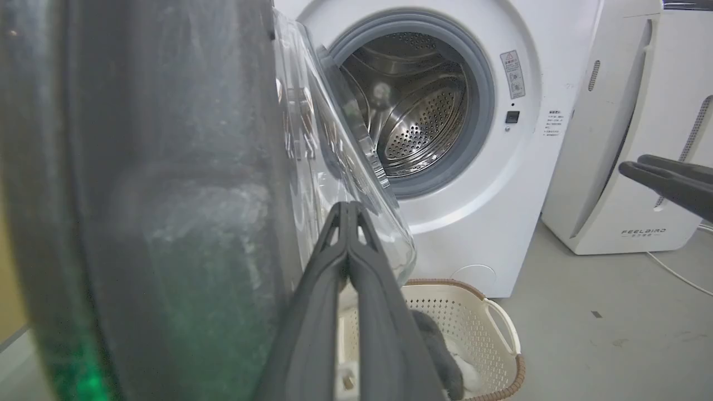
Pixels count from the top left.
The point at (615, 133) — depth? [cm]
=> 67.2
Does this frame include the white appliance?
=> yes
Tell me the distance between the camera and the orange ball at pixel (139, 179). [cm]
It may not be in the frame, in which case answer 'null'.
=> null
